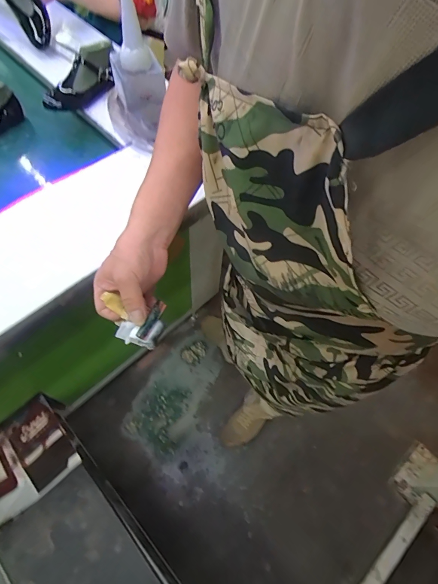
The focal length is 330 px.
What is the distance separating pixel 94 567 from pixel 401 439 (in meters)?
1.14

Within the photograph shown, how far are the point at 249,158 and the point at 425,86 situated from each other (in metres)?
0.13

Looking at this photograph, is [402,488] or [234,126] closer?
[234,126]

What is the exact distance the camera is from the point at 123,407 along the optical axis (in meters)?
1.32

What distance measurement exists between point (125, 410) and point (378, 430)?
1012mm

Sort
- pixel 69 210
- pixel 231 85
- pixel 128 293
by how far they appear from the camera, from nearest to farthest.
1. pixel 231 85
2. pixel 128 293
3. pixel 69 210

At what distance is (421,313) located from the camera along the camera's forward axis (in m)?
0.23

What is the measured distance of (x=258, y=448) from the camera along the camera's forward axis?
1.29m

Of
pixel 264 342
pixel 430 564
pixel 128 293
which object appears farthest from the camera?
pixel 430 564

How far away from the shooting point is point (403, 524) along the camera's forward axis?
1106mm

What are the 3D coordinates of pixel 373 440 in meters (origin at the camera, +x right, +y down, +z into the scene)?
(0.612, 0.588, 1.315)

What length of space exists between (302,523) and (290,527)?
0.144ft

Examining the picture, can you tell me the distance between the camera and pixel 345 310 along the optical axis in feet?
0.99

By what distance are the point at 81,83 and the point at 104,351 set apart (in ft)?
2.48

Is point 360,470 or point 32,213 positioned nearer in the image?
point 32,213

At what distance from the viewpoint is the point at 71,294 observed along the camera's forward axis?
2.089 ft

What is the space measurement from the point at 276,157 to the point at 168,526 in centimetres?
127.8

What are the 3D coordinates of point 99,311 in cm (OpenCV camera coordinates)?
(-15.8, 2.6, 44.0)

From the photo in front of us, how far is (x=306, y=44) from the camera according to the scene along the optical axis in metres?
0.18

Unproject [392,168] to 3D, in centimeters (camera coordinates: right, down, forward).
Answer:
(9.4, -6.7, 18.0)

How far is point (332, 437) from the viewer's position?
1325 mm

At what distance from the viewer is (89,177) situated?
0.79 metres
